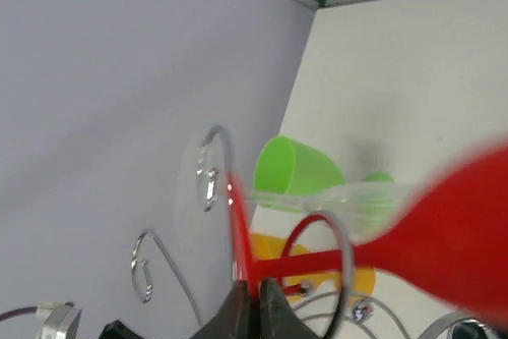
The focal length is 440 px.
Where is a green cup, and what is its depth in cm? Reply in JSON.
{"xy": [294, 169], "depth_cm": 46.8}
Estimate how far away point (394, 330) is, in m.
0.53
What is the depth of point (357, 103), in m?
0.64
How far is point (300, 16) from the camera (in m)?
0.78
